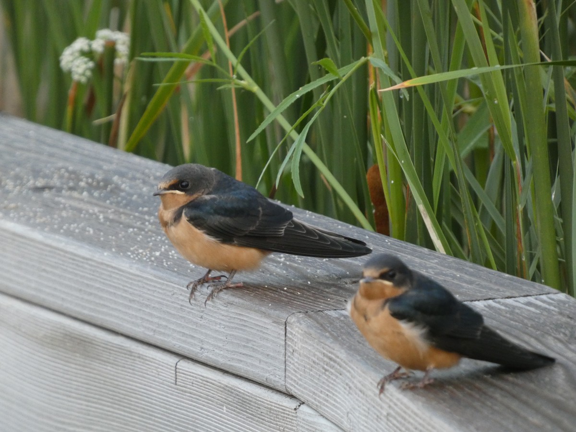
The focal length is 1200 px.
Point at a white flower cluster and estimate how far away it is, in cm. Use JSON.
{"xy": [90, 48], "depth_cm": 91.4}
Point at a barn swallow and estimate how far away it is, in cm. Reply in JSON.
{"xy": [235, 225], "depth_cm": 68.8}
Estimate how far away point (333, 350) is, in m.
0.555
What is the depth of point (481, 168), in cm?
79.7
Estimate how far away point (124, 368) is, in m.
0.663
